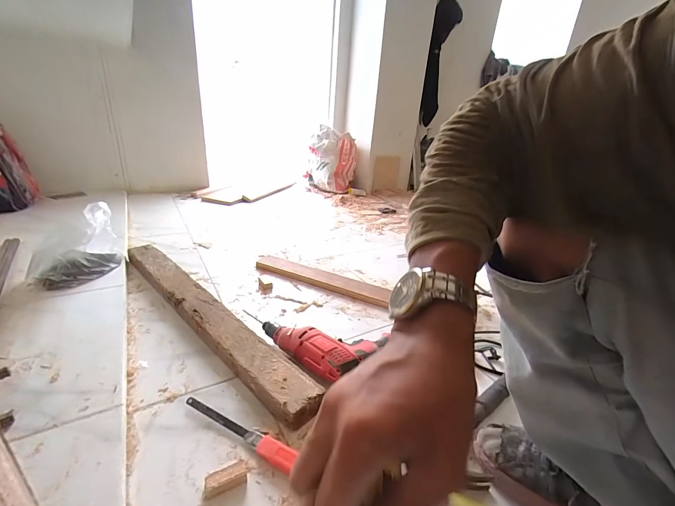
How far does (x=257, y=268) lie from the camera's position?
0.955 m

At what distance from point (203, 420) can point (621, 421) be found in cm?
53.0

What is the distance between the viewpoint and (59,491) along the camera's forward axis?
1.197 ft

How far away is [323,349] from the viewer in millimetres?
578

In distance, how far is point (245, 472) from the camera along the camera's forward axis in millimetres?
414

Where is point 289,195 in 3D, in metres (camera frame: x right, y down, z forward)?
(-0.271, -0.330, 1.782)

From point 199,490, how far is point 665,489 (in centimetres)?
51.7

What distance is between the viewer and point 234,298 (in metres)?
0.809

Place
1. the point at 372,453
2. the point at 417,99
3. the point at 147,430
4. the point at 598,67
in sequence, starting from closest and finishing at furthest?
the point at 372,453 < the point at 598,67 < the point at 147,430 < the point at 417,99

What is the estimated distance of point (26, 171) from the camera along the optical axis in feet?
3.921

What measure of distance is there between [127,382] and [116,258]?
0.446m

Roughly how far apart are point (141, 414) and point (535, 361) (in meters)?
0.556

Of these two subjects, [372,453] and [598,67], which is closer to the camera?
[372,453]

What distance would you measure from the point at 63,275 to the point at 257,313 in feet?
1.554

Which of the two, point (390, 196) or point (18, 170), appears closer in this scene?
point (18, 170)

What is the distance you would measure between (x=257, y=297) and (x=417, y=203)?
62.4 cm

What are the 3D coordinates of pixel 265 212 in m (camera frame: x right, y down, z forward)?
(-0.370, -0.207, 1.608)

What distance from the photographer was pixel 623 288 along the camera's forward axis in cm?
25.9

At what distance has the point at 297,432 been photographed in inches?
19.09

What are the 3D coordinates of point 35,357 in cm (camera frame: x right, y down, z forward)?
(-52.9, 18.3, 54.9)

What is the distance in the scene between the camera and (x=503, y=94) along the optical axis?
0.930 feet

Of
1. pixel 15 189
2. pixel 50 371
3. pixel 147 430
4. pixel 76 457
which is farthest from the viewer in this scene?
pixel 15 189

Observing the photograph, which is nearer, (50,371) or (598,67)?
(598,67)
